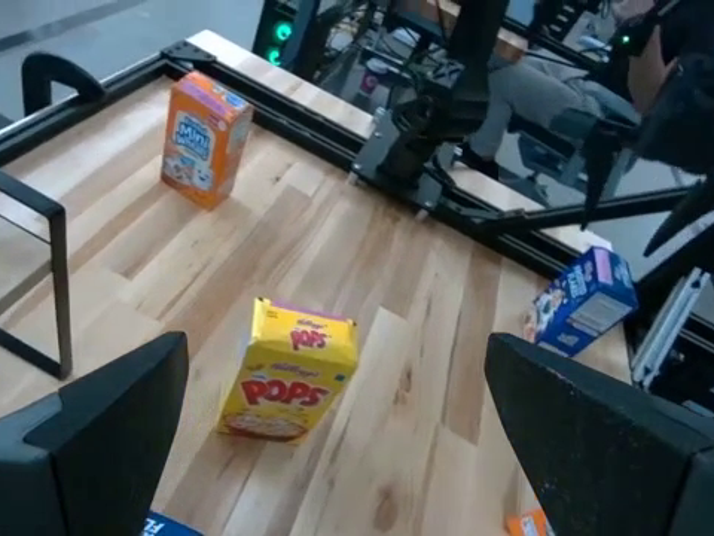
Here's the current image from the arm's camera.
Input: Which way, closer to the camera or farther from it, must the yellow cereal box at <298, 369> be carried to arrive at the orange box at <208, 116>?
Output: farther
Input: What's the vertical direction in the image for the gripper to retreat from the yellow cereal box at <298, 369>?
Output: up
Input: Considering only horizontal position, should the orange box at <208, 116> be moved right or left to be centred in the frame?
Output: right
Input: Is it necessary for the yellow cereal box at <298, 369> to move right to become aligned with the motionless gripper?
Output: yep
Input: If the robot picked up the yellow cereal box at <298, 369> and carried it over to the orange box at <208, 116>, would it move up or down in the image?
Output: up
